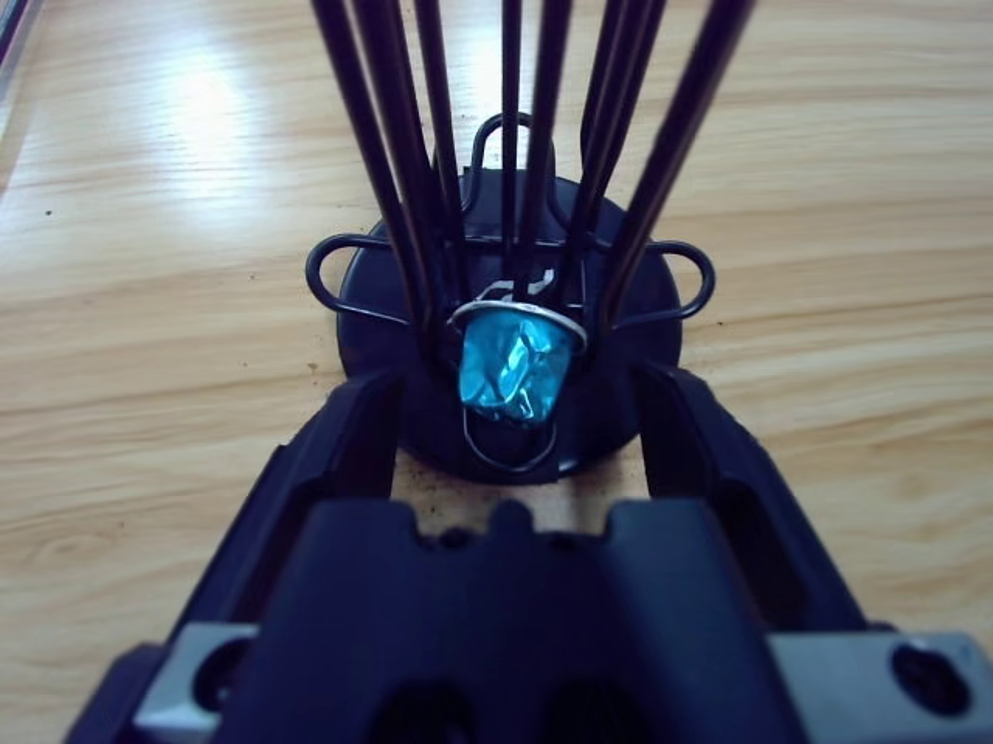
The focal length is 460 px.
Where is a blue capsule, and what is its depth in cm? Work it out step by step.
Pixel: (512, 371)
Opposite edges: (485, 415), (529, 304)
Apparent size = √((529 - 485)² + (415 - 304)²) = 119 px
Real size ≈ 2.9 cm
Distance = focal length × real size / apparent size = 460 × 2.9 / 119 = 11.2 cm
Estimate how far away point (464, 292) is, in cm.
14.1
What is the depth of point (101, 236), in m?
0.158
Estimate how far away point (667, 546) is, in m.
0.061
